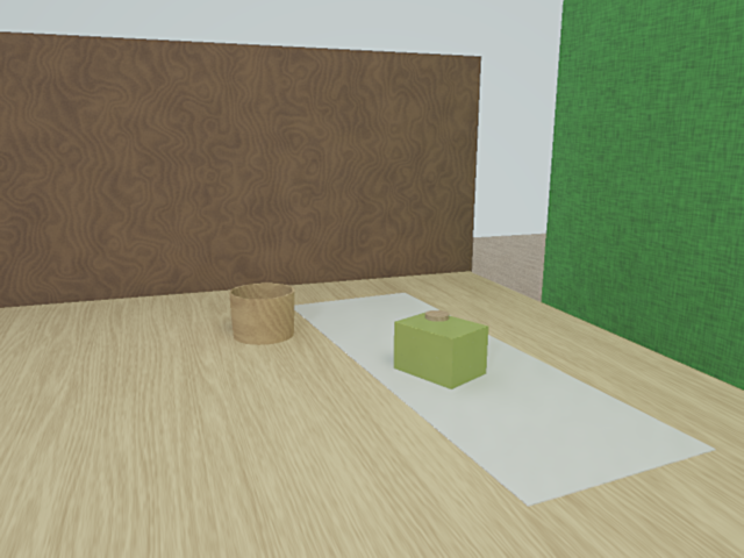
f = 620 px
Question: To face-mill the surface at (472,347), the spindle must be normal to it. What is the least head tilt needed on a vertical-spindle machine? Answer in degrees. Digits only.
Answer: 90

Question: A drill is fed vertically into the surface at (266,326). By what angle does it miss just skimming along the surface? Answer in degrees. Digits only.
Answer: 3

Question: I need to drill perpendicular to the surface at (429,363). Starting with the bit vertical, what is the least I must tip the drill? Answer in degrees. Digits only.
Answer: 90

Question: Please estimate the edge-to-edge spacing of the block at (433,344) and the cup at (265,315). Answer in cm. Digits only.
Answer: 18.3

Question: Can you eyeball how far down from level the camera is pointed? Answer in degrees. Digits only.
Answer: 13

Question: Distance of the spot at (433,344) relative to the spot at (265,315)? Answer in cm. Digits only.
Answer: 25.7

